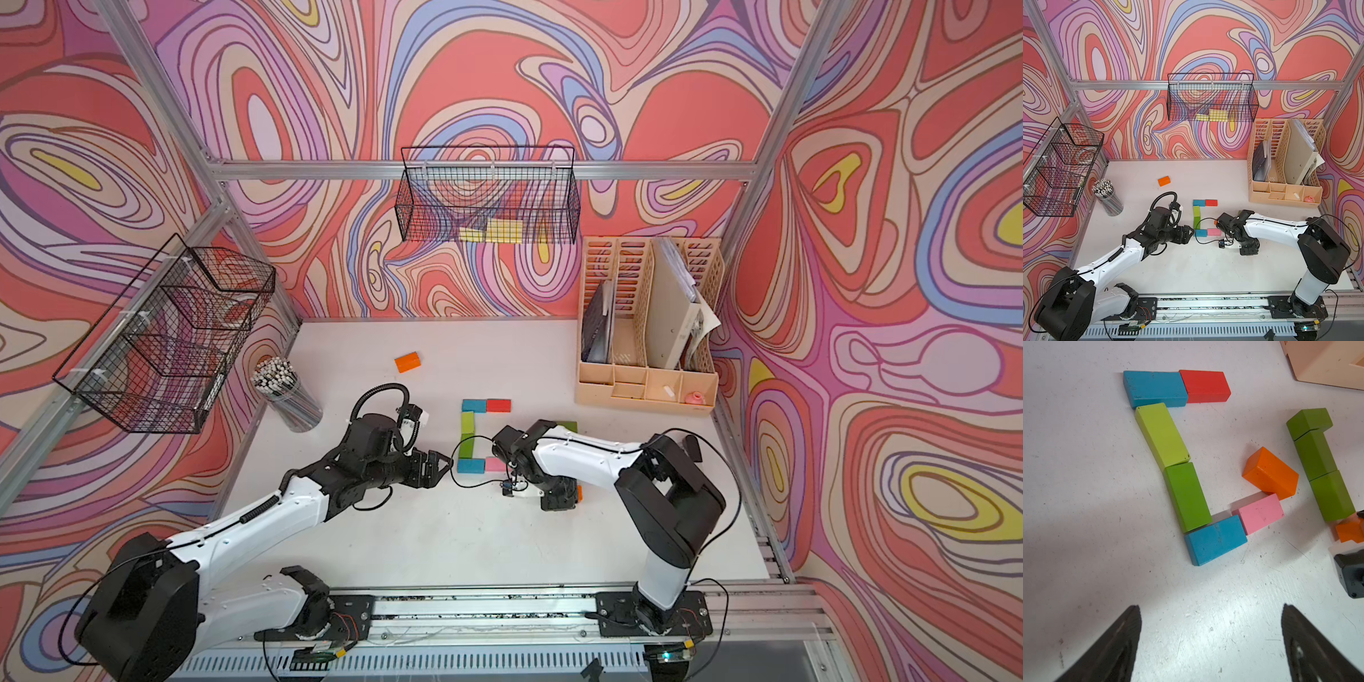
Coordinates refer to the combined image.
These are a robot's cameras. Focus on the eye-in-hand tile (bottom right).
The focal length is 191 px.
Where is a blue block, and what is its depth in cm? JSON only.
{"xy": [1215, 538], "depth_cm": 18.3}
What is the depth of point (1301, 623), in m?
0.078
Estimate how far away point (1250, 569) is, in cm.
21.0
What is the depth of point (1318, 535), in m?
0.267
